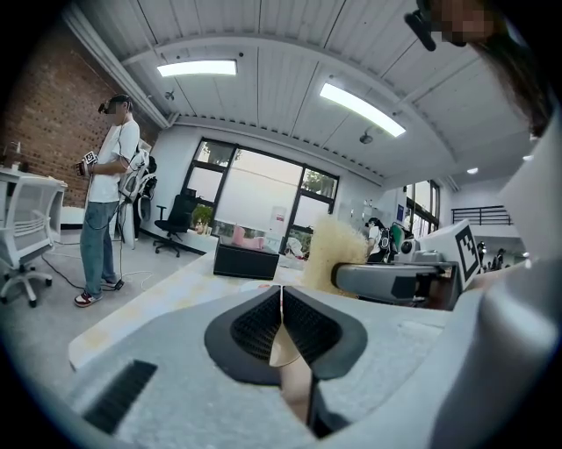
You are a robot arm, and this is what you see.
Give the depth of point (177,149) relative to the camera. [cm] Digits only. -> 240.4
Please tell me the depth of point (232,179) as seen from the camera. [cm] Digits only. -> 284.8
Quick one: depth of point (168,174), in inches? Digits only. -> 93.4
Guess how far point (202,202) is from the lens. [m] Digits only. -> 2.715
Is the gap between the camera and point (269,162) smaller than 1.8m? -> nope
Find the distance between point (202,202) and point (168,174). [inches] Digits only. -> 41.4
